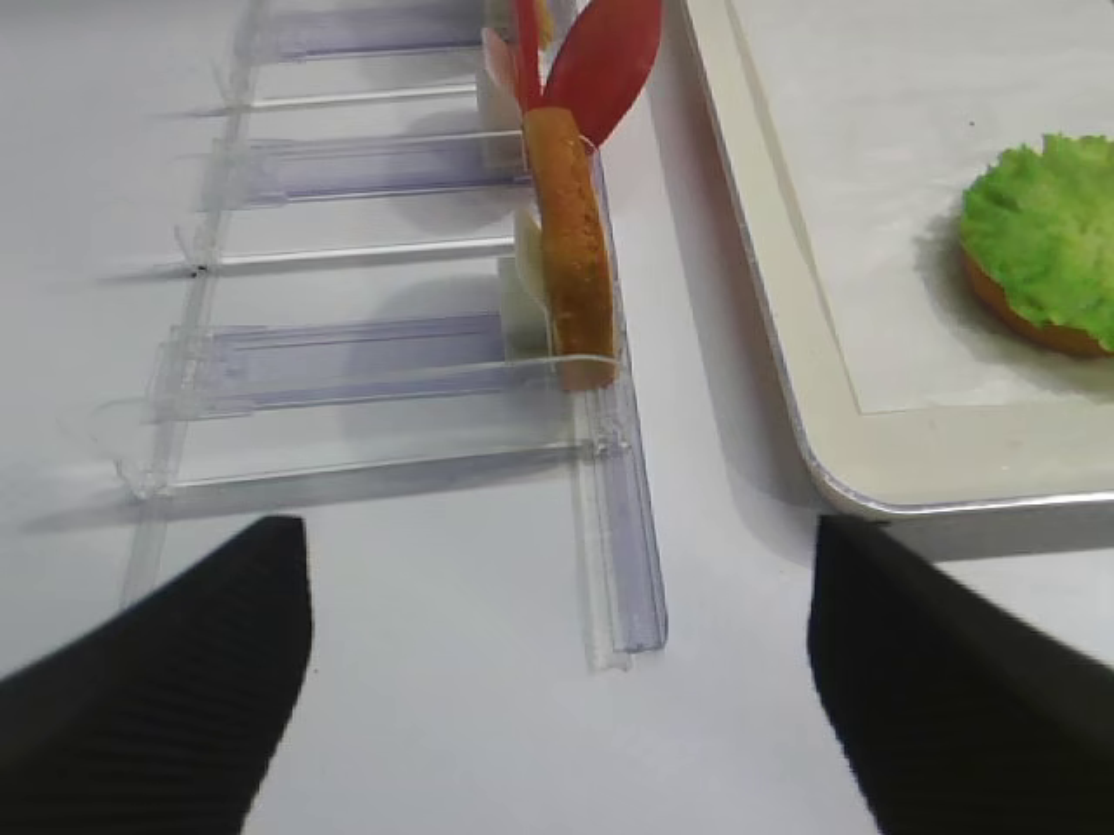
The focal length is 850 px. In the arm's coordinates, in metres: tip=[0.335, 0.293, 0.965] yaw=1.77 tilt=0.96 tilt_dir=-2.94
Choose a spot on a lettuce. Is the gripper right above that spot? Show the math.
Lettuce: at (1038, 213)
Spot straight below the gripper: (562, 782)
Error right in the picture ≈ 0.196 m
Error up in the picture ≈ 0.205 m
Picture right, in the arm's axes = (cos(yaw), sin(yaw)) = (cos(1.77), sin(1.77)) = (-0.198, 0.980)
Picture up, in the arm's axes = (-sin(yaw), cos(yaw)) = (-0.980, -0.198)
Move = error right * picture right + error up * picture up = 0.196 * (-0.198, 0.980) + 0.205 * (-0.980, -0.198) = (-0.240, 0.151) m
Goal = tip + move = (0.335, 0.293) + (-0.240, 0.151) = (0.095, 0.444) m
Length of the move = sqrt((-0.240)^2 + 0.151^2) = 0.284 m
Lined up (within 0.02 m)? 0.284 >= 0.02, so no
